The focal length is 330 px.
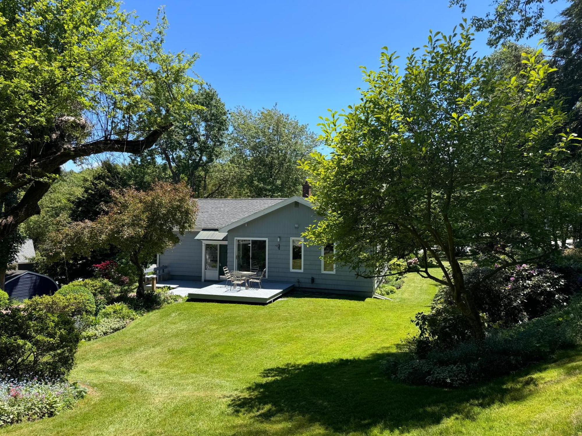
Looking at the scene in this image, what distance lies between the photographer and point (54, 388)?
5594 mm

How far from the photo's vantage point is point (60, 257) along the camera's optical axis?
1364 cm

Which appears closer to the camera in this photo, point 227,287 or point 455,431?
point 455,431

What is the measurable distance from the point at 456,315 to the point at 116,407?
6.97 meters

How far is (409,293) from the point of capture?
17.2 meters

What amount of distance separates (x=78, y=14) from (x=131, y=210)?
327 inches

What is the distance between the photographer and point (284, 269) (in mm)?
17234

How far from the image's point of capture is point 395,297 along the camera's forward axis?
636 inches

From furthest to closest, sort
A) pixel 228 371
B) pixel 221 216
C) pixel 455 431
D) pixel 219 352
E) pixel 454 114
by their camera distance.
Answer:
pixel 221 216
pixel 219 352
pixel 228 371
pixel 454 114
pixel 455 431

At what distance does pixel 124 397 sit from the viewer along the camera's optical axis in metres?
5.84

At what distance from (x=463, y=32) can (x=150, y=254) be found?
13.3 metres

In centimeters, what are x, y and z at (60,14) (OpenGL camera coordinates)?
(-461, 406, -658)

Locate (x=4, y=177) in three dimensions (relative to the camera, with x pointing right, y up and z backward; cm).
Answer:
(-495, 71, -570)

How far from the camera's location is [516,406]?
3.97 m

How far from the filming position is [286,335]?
1015 cm

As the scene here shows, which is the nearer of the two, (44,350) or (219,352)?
(44,350)

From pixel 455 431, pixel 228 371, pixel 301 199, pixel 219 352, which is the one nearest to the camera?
pixel 455 431

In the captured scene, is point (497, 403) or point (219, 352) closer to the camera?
point (497, 403)

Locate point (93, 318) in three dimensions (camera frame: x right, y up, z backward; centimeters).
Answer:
(-691, -353, -1154)

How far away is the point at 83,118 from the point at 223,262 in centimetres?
1276

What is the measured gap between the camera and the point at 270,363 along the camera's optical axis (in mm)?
7914

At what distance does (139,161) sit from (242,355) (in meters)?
28.2

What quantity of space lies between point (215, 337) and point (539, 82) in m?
9.96
